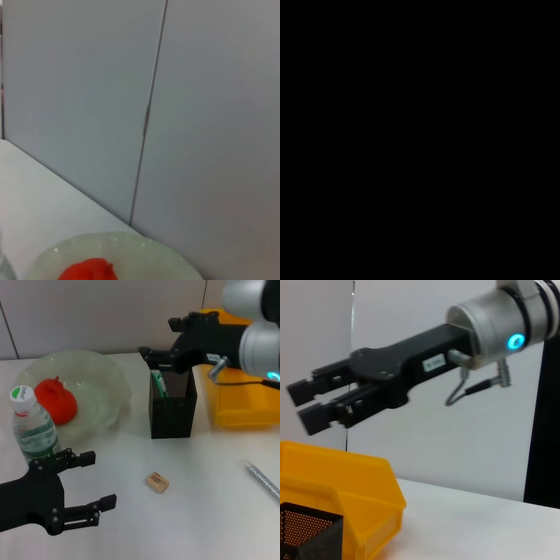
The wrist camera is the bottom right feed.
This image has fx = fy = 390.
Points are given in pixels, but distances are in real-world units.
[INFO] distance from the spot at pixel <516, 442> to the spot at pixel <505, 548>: 27.1 cm
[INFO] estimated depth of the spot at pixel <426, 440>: 84.2 cm
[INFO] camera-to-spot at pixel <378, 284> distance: 81.8 cm
